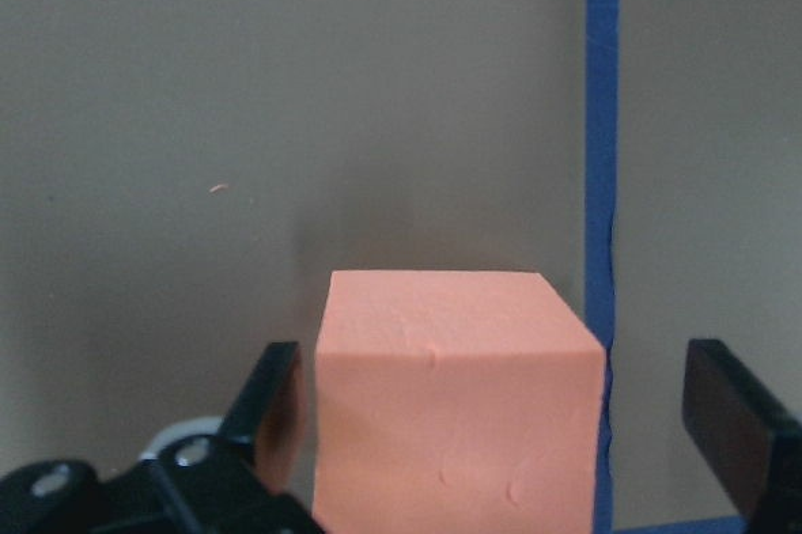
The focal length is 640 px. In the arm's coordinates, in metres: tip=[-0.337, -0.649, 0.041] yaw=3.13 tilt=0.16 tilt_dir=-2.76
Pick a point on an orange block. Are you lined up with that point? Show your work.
Orange block: at (460, 378)
Where the gripper would land: (491, 359)
Gap right in the image ≈ -0.011 m
Gap up in the image ≈ 0.008 m (measured parallel to the ground, though from here the point appears below the landing spot)
Image right, in the arm's axes = (cos(yaw), sin(yaw)) = (cos(3.13), sin(3.13)) = (-1.000, 0.012)
Image up, in the arm's axes = (-sin(yaw), cos(yaw)) = (-0.012, -1.000)
Move = gap right × image right + gap up × image up = -0.011 × (-1.000, 0.012) + 0.008 × (-0.012, -1.000) = (0.011, -0.008) m
Target = tip + move = (-0.337, -0.649) + (0.011, -0.008) = (-0.326, -0.657) m
Length of the move = √(0.011² + (-0.008)²) = 0.014 m
Lined up (within 0.02 m)? 0.014 < 0.02, so yes
